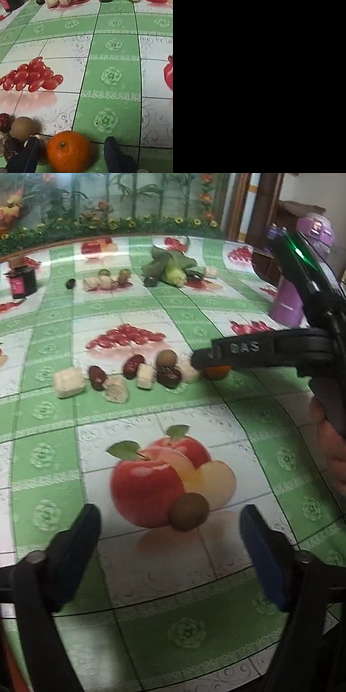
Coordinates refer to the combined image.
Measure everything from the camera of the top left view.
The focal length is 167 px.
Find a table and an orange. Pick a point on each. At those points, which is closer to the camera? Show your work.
Table: pixel (111, 30), depth ≈ 20.4 cm
Orange: pixel (69, 153), depth ≈ 10.3 cm
Compare the depths: 10.3 < 20.4
Answer: orange
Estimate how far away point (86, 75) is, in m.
0.171
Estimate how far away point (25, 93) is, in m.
0.181
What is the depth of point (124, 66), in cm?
16.3
